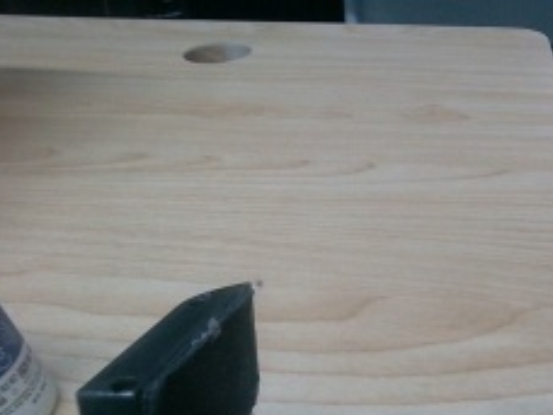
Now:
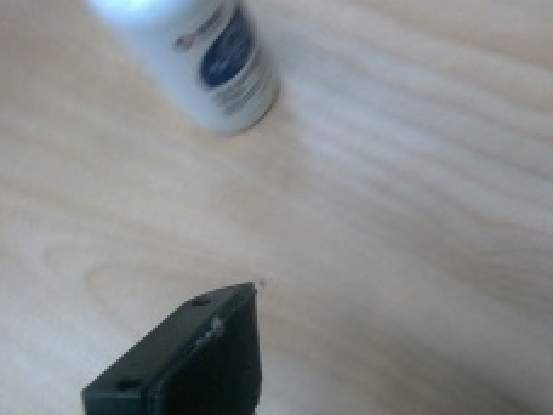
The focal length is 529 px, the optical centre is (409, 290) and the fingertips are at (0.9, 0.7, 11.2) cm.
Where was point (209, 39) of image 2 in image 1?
out of view
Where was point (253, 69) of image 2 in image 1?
[18, 377]
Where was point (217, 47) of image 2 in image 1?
out of view
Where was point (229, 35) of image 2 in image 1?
out of view
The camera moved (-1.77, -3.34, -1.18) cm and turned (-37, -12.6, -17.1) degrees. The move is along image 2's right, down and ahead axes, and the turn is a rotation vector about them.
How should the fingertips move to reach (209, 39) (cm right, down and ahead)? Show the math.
Match in image 1: out of view, so can't triangulate
Estimated depth ~ 12.4 cm
Right of the camera = (x - centre x) * depth / focal length = (209 - 409) * 12.4 / 529 = -4.7 cm
Down from the camera = (y - centre y) * depth / focal length = (39 - 290) * 12.4 / 529 = -5.9 cm
Offset = (right, down, depth) - fingertips = (-4.7, -5.9, 12.4) - (0.9, 0.7, 11.2) = (-5.6, -6.6, 1.2) cm
Between the fingers? no
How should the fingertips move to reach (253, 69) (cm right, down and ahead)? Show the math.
Match in image 1: (18, 377)
Lens distortion: small
Without the rotation = (18, 377) rotated by (37, 12.6, 17.1) degrees = (171, -86)
Shift in y = -86 - 69 = -155 px
Pixels from centre = -86 - 290 = -376 px
Depth = (focal length * move down - pixels from centre * move ahead) / shift = (529 * (-3.34) - (-376) * (-1.18)) / (-155) = (-1766.86 - 443.68) / (-155) = -2210.54 / (-155) = 14.3 cm
Right of the camera = (x - centre x) * depth / focal length = (253 - 409) * 14.3 / 529 = -4.2 cm
Down from the camera = (y - centre y) * depth / focal length = (69 - 290) * 14.3 / 529 = -6.0 cm
Offset = (right, down, depth) - fingertips = (-4.2, -6.0, 14.3) - (0.9, 0.7, 11.2) = (-5.1, -6.7, 3.1) cm
Between the fingers? no
